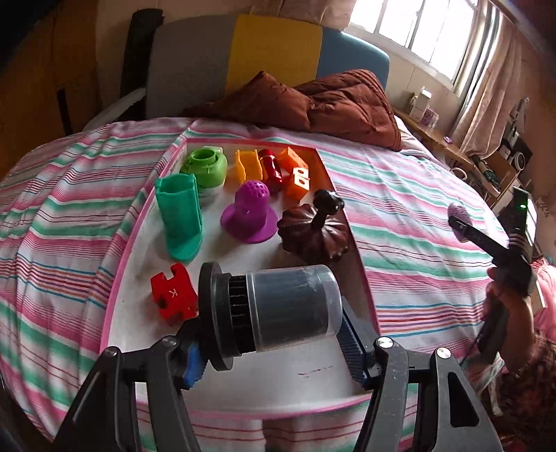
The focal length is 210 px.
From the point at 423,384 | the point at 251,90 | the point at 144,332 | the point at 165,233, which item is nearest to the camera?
the point at 423,384

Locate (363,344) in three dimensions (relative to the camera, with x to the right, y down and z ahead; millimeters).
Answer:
(35, 41, 74)

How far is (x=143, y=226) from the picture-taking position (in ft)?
0.545

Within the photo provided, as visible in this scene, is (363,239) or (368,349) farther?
(363,239)

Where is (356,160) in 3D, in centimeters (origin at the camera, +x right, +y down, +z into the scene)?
(15.3, -15.7, 36.6)

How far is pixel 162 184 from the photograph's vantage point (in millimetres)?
149

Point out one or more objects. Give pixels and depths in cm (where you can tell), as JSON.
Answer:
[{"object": "clear cap", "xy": [275, 309]}, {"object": "pink-rimmed tray", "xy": [139, 266], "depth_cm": 15.7}]

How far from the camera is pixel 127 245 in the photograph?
0.140 meters

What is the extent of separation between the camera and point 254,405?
0.371ft

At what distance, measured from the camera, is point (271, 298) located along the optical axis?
0.288 ft

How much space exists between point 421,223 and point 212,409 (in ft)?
1.214

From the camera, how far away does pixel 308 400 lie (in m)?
0.119

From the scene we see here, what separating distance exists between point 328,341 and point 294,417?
6.6 cm

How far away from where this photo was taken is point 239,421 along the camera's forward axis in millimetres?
105

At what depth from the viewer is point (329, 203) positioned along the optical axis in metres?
0.150

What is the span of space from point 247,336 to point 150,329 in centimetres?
10.0

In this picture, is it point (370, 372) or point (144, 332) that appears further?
point (144, 332)

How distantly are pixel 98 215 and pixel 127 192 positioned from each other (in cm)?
4.8
